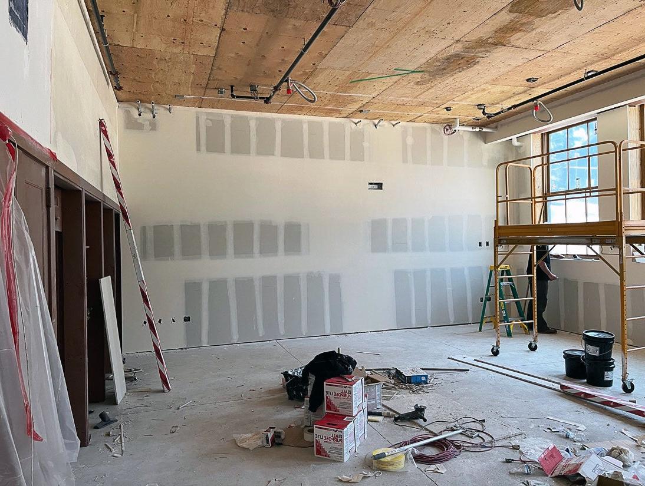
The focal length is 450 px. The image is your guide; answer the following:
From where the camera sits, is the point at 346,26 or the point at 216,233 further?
the point at 216,233

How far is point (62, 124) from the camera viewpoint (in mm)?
2947

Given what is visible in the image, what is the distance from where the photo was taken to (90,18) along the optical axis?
3861 millimetres

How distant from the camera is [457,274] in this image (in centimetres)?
773

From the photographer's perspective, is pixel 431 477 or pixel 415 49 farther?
pixel 415 49

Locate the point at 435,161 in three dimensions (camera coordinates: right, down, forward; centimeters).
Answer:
(192, -138, 768)

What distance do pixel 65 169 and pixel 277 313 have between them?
424 centimetres

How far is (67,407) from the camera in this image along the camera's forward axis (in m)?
2.04

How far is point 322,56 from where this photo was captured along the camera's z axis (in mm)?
4723

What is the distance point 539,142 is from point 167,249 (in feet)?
20.2

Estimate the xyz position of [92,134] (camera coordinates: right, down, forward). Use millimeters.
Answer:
(-2122, -1002, 4199)

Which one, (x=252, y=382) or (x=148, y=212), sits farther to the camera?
(x=148, y=212)

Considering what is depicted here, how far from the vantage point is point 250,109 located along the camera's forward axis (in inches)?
255

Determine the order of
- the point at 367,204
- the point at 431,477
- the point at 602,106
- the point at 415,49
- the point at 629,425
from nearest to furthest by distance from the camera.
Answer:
the point at 431,477, the point at 629,425, the point at 415,49, the point at 602,106, the point at 367,204

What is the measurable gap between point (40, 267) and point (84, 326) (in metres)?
1.09

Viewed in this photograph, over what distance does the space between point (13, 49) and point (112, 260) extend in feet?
11.1

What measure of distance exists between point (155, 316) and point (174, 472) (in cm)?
351

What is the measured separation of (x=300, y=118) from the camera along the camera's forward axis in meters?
6.89

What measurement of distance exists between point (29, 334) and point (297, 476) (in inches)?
71.6

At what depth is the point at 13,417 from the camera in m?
1.50

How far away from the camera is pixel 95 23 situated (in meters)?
3.96

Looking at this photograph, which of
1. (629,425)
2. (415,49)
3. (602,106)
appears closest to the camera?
(629,425)

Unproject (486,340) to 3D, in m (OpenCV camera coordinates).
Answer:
(2.36, 1.40, 6.55)
